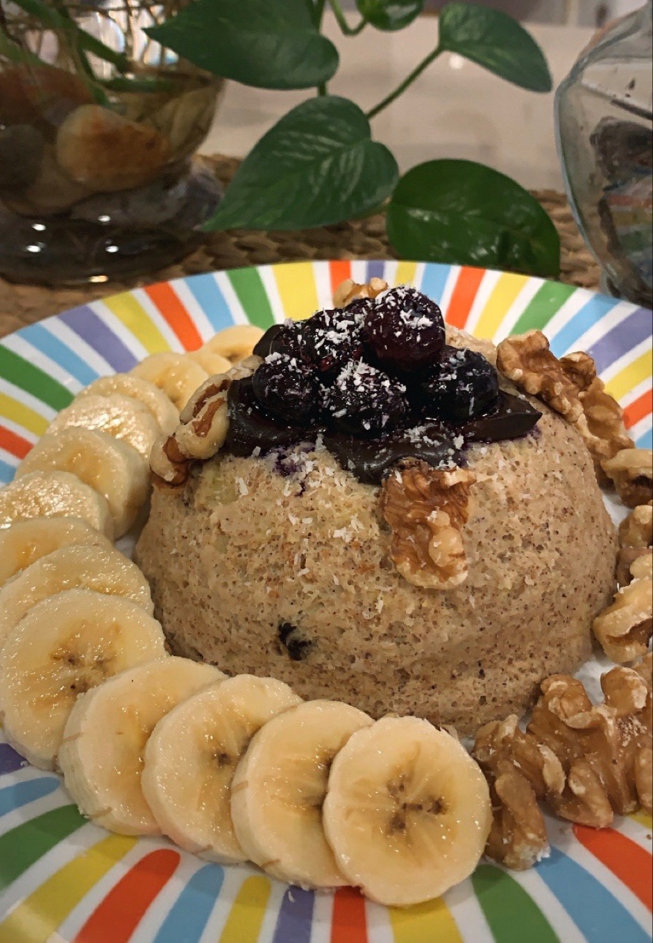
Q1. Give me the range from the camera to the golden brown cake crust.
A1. ~26.7 centimeters

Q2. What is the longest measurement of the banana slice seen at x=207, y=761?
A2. ~3.3 centimeters

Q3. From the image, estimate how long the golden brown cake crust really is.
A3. ~9.4 centimeters

